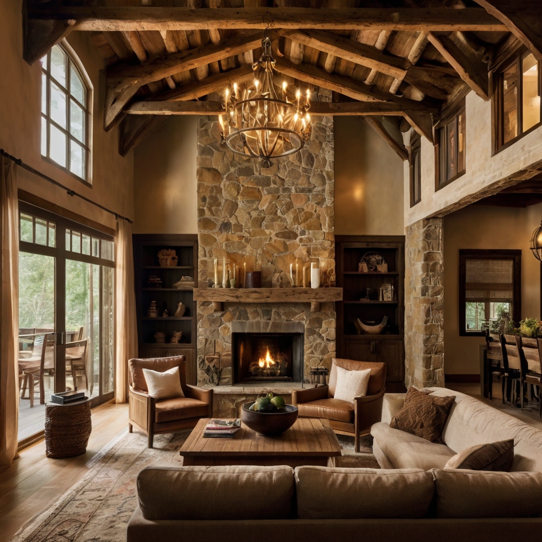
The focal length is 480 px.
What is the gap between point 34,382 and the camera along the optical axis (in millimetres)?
4906

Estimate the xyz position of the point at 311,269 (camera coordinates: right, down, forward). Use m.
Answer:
(0.63, -0.03, 7.37)

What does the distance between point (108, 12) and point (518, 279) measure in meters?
7.54

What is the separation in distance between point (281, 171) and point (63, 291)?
376 centimetres

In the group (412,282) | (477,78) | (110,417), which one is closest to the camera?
(477,78)

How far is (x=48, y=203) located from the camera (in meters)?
4.95

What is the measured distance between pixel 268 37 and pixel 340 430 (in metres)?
3.75

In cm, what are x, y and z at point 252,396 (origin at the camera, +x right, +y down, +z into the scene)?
(-25, 174, 659)

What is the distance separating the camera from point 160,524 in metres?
1.87

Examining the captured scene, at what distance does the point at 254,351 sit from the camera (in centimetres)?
764

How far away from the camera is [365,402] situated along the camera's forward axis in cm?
483

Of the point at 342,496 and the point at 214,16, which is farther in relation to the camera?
the point at 214,16

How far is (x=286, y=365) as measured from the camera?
7625 millimetres

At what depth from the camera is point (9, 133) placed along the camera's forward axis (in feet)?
13.8

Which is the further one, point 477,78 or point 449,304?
point 449,304

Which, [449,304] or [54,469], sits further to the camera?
[449,304]

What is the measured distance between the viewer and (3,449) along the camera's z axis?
13.4 feet

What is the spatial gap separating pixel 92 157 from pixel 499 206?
675 cm

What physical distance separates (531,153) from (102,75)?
5.27 m

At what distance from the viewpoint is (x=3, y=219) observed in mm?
4051

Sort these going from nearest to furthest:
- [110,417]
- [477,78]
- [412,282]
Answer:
[477,78], [110,417], [412,282]

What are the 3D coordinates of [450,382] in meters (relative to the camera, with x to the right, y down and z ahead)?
(3.11, 1.93, 8.28)

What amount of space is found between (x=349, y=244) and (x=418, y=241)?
1.25m
